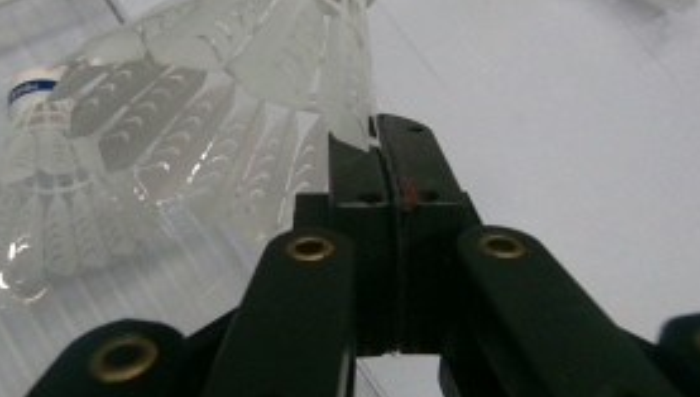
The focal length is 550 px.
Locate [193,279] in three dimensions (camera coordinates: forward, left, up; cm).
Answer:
(22.5, 6.5, -3.3)

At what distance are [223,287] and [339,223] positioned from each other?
15.0 centimetres

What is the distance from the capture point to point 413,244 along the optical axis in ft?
0.289

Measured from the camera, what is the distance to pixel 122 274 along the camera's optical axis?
22.1 cm

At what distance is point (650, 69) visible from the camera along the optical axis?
0.304 m

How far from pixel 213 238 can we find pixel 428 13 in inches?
6.36

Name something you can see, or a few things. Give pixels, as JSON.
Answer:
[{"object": "white shuttlecock", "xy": [241, 84]}]

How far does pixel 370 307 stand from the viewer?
0.088m

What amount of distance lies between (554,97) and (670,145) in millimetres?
68

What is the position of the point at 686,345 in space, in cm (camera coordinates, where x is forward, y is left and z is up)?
(6.2, -3.8, -1.7)

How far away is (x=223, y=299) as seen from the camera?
0.225m

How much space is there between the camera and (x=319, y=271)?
0.243 ft

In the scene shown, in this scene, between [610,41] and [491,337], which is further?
[610,41]

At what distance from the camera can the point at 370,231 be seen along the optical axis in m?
0.089

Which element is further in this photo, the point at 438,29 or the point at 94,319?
the point at 438,29

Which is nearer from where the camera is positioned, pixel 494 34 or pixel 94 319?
pixel 94 319

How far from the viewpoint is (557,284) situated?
7.1cm

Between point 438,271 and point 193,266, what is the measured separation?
16.1cm
